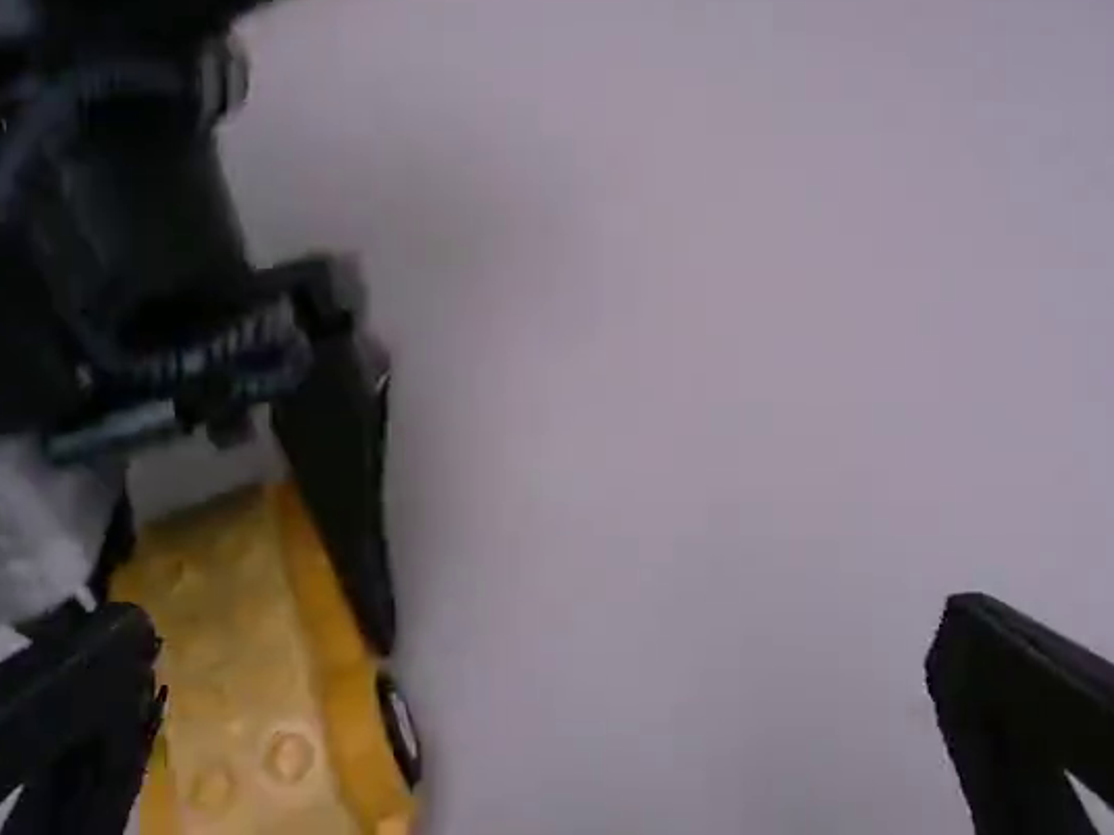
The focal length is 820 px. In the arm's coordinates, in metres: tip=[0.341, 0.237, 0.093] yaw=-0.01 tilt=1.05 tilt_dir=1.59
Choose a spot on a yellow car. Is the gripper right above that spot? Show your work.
Yellow car: pixel (286, 736)
Where the gripper would land: (579, 779)
Gap right in the picture ≈ -0.062 m
Gap up in the picture ≈ 0.004 m
Picture right, in the arm's axes = (cos(yaw), sin(yaw)) = (cos(-0.01), sin(-0.01)) = (1.000, -0.010)
Picture up, in the arm's axes = (-sin(yaw), cos(yaw)) = (0.010, 1.000)
Move = gap right × picture right + gap up × picture up = -0.062 × (1.000, -0.010) + 0.004 × (0.010, 1.000) = (-0.062, 0.005) m
Goal = tip + move = (0.341, 0.237) + (-0.062, 0.005) = (0.279, 0.242) m
Distance to move = √((-0.062)² + 0.005²) = 0.062 m
Lined up (within 0.02 m)? 0.062 ≥ 0.02, so no
